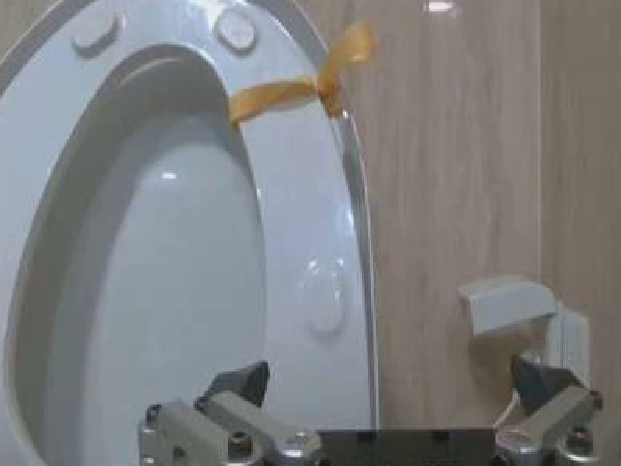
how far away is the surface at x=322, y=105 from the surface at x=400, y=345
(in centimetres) Looks like 36.6 cm.
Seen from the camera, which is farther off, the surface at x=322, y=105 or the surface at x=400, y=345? Looks like the surface at x=400, y=345.
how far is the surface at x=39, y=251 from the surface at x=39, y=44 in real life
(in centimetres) Close to 16.2 cm.
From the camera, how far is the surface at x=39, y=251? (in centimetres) Estimated at 45.3 cm.
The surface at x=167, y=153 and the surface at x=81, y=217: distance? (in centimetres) My estimate is 8.9 cm.
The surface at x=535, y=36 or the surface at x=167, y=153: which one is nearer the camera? Pretty sure it's the surface at x=167, y=153.
